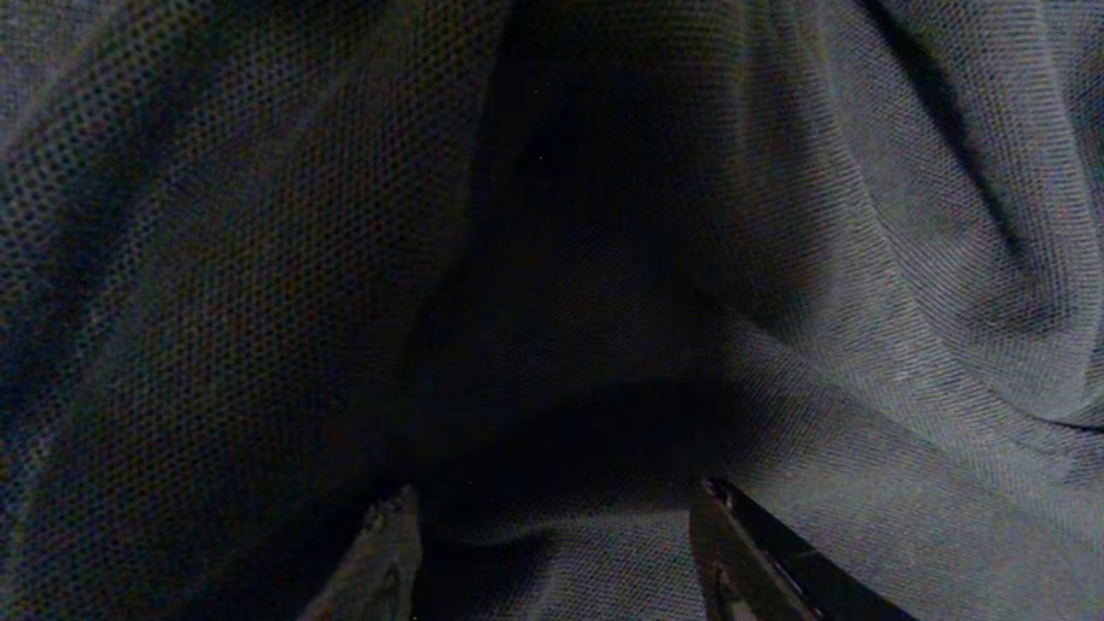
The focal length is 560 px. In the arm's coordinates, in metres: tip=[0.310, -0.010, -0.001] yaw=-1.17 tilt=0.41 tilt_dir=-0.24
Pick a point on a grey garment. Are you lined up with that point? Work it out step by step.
Grey garment: pixel (549, 256)
Where the gripper would land: (549, 507)
Offset right in the image ≈ 0.000 m
Offset up in the image ≈ 0.043 m
Image right, in the arm's axes = (cos(yaw), sin(yaw)) = (cos(-1.17), sin(-1.17)) = (0.390, -0.921)
Image up, in the arm's axes = (-sin(yaw), cos(yaw)) = (0.921, 0.390)
Move = offset right × image right + offset up × image up = 0.000 × (0.390, -0.921) + 0.043 × (0.921, 0.390) = (0.040, 0.017) m
New position = tip + move = (0.310, -0.010) + (0.040, 0.017) = (0.350, 0.007) m
Distance to move = √(0.040² + 0.017²) = 0.043 m
Lined up (within 0.02 m)? 0.043 ≥ 0.02, so no
